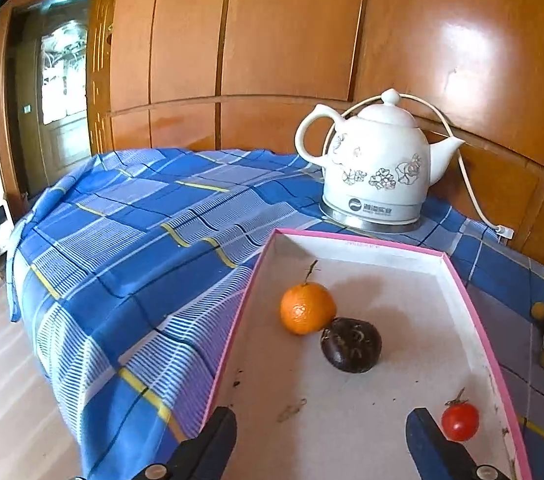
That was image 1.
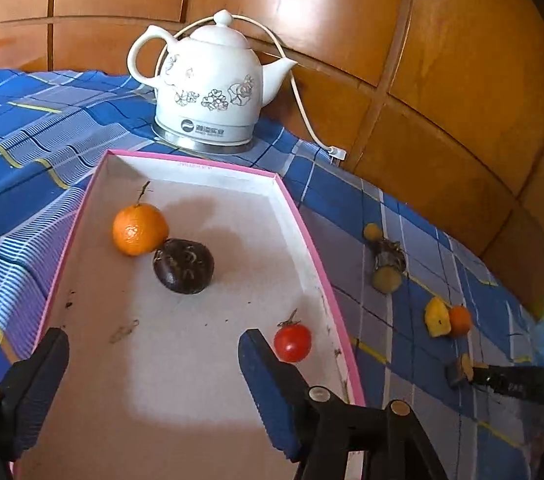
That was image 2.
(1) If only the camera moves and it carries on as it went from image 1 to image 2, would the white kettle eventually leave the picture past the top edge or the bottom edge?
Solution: The top edge
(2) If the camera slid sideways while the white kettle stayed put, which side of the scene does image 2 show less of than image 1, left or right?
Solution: Left
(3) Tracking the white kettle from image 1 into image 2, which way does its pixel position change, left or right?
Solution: Left
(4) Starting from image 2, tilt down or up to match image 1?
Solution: Up
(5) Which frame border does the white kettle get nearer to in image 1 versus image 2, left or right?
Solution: Right
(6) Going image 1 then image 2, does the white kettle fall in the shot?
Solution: No
